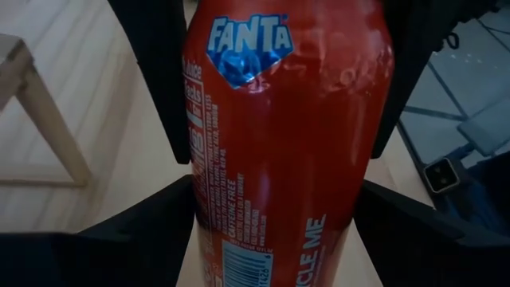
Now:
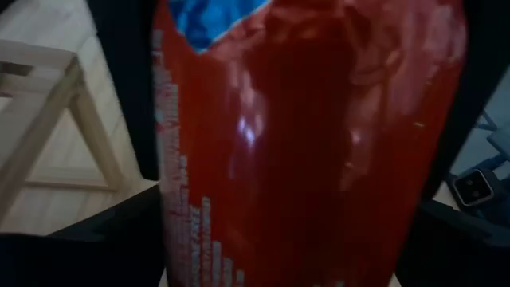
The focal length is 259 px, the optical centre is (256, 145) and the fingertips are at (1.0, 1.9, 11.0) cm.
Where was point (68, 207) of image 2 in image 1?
[30, 205]
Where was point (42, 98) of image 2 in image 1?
out of view
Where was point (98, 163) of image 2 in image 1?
[60, 158]
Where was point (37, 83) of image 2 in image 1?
out of view
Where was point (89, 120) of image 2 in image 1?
[43, 112]
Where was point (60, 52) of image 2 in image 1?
[4, 37]
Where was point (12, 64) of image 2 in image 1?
out of view
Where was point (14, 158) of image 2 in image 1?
out of view
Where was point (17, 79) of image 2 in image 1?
out of view
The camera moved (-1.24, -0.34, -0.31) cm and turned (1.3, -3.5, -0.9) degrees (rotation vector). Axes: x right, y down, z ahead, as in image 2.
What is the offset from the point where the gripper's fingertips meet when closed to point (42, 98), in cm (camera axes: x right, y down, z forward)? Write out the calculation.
In image 1: out of view, so can't triangulate
Depth by eye ≈ 14.2 cm
Right of the camera ≈ -11.9 cm
Down from the camera ≈ -2.6 cm
Offset = (right, down, depth) - fingertips = (-11.9, -2.6, 14.2) - (1.0, 1.9, 11.0) = (-12.9, -4.5, 3.2) cm
If I closed now, would that point be between the fingertips? no
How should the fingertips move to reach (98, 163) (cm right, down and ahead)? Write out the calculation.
In image 1: (60, 158)
Lens distortion: small
Corrected for the turn = (60, 158) rotated by (-1.3, 3.5, 0.9) degrees = (83, 160)
Parallax in x = 83 - 98 = -15 px
Pixels from centre = 83 - 256 = -173 px
Depth = (focal length · move right - pixels from centre · move ahead) / parallax = (259 · (-1.24) - (-173) · (-0.31)) / (-15) = (-321.16 - 53.63) / (-15) = -374.79 / (-15) = 25.0 cm
Right of the camera ≈ -15.4 cm
Down from the camera ≈ 1.7 cm
Offset = (right, down, depth) - fingertips = (-15.4, 1.7, 25.0) - (1.0, 1.9, 11.0) = (-16.4, -0.2, 14.0) cm
If I closed now, would that point be between the fingertips? no
